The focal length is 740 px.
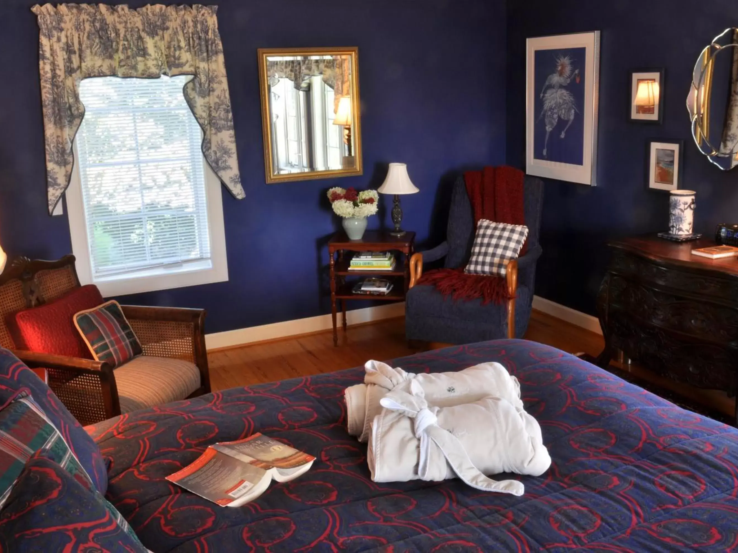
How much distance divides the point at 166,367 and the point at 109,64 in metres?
1.89

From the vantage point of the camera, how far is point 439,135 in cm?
524

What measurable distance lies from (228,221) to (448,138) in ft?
5.55

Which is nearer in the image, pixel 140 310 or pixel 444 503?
pixel 444 503

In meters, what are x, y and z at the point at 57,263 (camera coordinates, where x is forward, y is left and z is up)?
(3.70, 1.57, 0.07)

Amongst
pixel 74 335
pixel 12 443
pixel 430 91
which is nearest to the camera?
pixel 12 443

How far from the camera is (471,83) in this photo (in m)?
5.28

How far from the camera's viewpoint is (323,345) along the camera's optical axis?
490 cm

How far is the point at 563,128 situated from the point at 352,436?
337 cm

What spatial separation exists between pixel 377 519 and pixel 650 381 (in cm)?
278

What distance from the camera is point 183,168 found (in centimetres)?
461

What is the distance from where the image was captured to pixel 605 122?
4.62 meters

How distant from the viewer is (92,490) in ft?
5.06

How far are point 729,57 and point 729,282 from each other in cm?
121

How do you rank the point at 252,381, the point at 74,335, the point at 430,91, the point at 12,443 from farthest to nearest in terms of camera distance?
the point at 430,91
the point at 252,381
the point at 74,335
the point at 12,443

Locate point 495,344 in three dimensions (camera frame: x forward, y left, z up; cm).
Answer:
(288, -49, -27)

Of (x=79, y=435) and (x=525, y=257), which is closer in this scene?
(x=79, y=435)

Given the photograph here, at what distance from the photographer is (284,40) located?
4.66m

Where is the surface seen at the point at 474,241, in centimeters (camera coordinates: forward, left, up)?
(481, -69, 23)

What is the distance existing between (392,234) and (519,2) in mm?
1892

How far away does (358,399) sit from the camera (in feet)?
7.21

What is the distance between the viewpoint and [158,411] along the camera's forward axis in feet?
7.89

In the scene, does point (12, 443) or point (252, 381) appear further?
point (252, 381)
